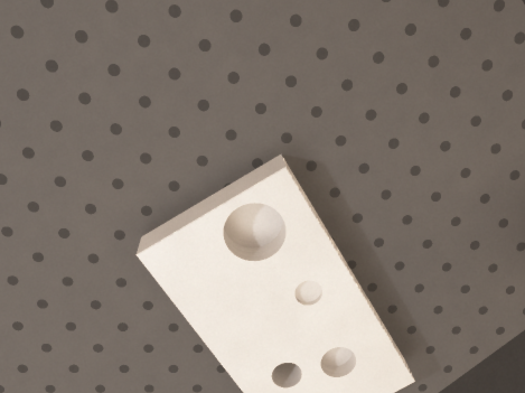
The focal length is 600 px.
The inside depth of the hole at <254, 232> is 1.7 centimetres.
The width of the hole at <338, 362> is 2.1 centimetres.
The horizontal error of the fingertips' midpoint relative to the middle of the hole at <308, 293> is 4.1 centimetres.
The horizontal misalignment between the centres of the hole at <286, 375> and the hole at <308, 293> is 5.4 centimetres.
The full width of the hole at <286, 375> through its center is 1.7 centimetres.
